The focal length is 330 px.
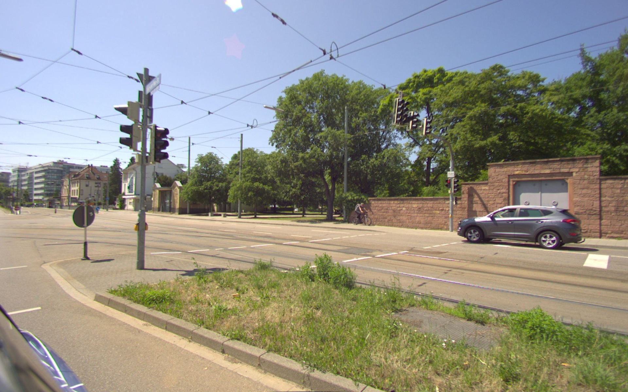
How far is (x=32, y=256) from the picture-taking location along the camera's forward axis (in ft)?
33.2

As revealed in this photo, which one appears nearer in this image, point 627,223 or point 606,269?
point 606,269

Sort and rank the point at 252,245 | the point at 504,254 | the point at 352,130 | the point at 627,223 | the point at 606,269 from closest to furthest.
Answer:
the point at 606,269 → the point at 504,254 → the point at 252,245 → the point at 627,223 → the point at 352,130

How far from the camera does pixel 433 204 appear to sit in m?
21.2

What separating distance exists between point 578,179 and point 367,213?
12661 mm

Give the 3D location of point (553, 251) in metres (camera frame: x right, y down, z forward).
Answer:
(9.00, 2.03, 12.01)

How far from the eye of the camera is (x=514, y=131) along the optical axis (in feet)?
78.7

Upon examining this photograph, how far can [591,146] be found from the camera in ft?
83.8

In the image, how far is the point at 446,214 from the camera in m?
20.6

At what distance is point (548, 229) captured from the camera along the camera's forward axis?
12.3 metres

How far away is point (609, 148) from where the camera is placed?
24934mm

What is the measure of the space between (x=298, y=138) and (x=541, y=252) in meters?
20.6

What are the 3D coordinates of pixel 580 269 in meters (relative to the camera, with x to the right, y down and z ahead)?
(6.98, 1.86, 8.39)

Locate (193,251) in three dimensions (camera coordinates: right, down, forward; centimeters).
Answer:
(-410, 193, 1157)

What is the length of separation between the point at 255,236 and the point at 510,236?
40.7 feet

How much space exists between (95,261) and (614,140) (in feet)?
113

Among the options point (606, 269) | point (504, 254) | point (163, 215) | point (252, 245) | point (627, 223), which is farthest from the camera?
point (163, 215)

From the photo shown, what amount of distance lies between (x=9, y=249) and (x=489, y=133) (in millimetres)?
26096

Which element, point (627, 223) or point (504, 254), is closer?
point (504, 254)

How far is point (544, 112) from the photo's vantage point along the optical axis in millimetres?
19962

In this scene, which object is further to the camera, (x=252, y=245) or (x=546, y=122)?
(x=546, y=122)

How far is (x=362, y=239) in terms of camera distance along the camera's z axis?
16454 millimetres

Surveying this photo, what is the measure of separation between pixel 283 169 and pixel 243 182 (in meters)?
11.1
